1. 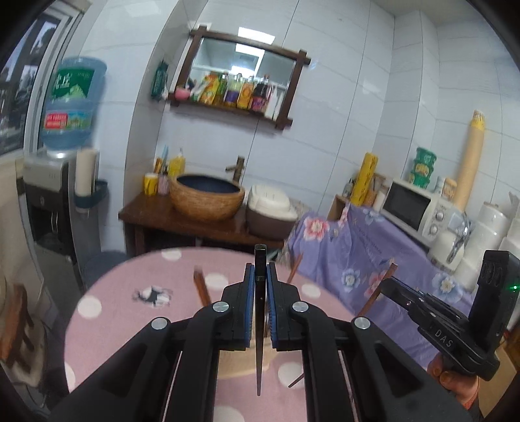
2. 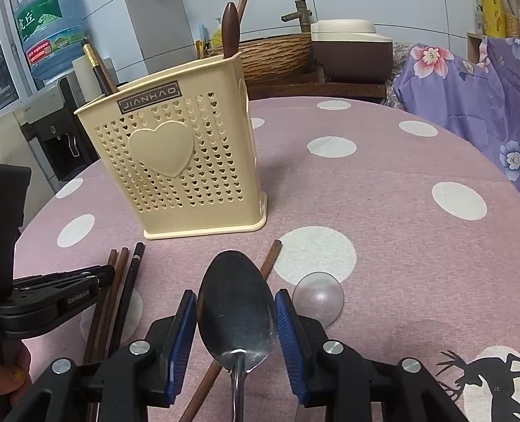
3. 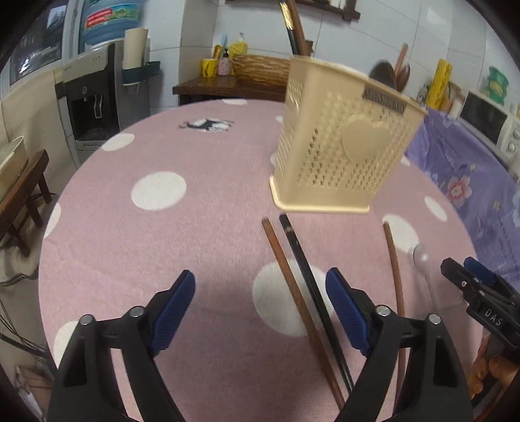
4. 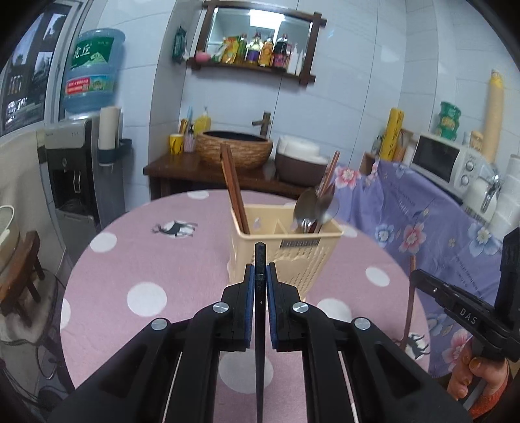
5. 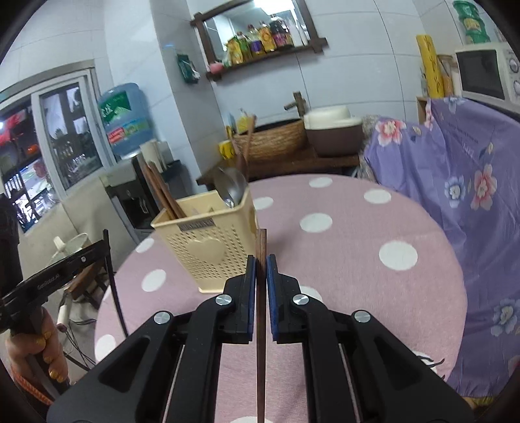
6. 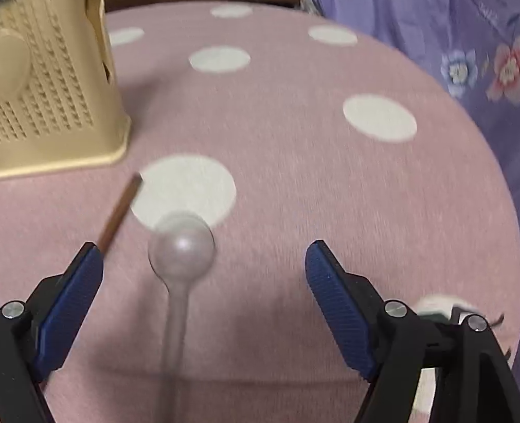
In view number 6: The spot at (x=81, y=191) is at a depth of 0.199 m.
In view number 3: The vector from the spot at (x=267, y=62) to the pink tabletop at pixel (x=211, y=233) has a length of 0.722 m.
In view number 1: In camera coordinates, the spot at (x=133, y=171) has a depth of 0.822 m.
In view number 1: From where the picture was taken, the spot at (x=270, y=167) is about 1.250 m away.
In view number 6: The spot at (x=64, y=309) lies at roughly 0.073 m from the camera.
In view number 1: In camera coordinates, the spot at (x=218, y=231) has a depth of 0.848 m.
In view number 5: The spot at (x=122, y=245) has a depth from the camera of 1.010 m.
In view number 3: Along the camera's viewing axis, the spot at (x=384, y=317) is 0.064 m out.
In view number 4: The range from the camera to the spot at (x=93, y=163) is 0.561 m.
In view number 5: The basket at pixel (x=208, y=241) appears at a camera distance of 0.253 m.
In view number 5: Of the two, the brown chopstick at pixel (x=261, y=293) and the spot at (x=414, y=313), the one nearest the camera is the brown chopstick at pixel (x=261, y=293).
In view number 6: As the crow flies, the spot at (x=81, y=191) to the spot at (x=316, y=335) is 0.179 m.
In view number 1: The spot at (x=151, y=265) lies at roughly 0.526 m from the camera.
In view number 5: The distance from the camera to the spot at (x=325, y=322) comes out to 0.063 m.
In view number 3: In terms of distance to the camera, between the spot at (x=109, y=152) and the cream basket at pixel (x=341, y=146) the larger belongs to the spot at (x=109, y=152).
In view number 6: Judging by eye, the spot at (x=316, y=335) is 0.148 m from the camera.
